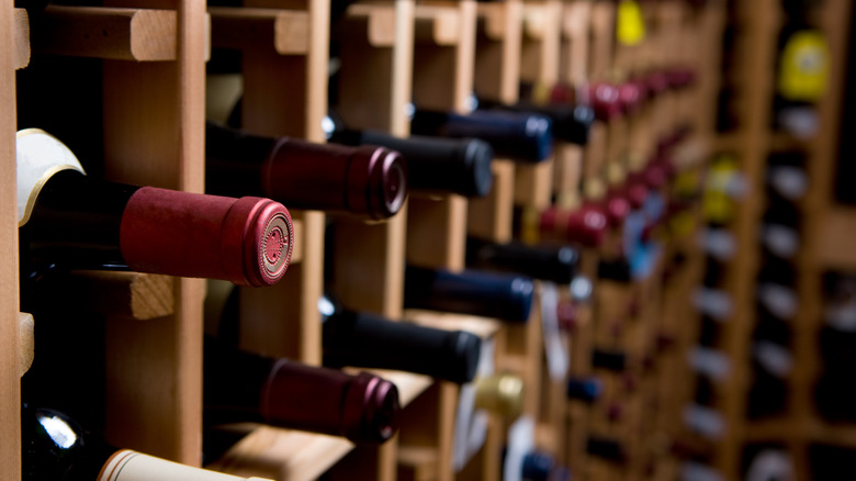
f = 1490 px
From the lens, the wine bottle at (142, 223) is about 19.4 in away.
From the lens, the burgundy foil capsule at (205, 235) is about 19.1 in away.
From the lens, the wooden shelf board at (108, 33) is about 20.5 in away.
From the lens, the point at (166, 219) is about 19.3 in away.
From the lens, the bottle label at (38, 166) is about 20.7 in away.
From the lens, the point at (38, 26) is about 21.1 in away.
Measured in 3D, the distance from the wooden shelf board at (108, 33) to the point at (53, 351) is 6.0 in.
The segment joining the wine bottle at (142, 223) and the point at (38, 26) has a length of 3.7 in.
